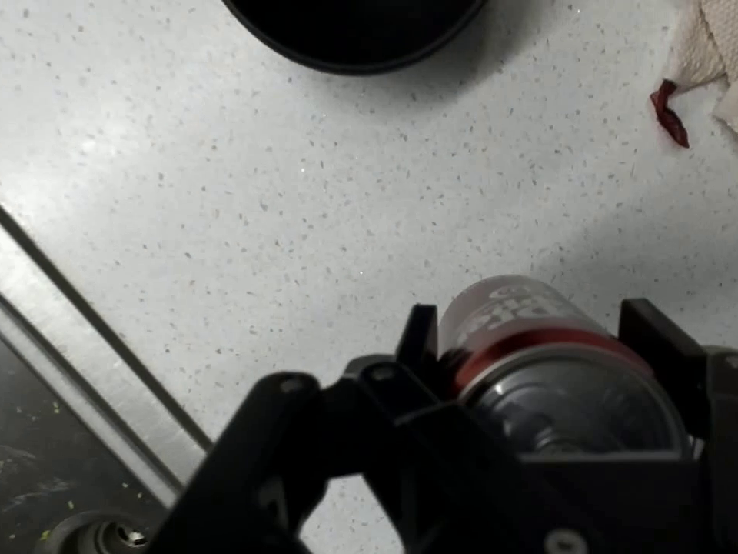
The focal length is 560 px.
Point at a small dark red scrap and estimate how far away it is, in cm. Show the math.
Position in the image: (669, 115)
Endpoints: (661, 82), (673, 140)
Size in the image = √((673 − 661)² + (140 − 82)²) = 59 px
True size ≈ 3.0 cm
Depth = focal length × true size ÷ size in the image = 560 × 3.0 ÷ 59 = 28.5 cm
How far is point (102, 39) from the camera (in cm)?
26.8
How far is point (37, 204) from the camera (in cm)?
28.4
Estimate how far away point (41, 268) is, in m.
0.291
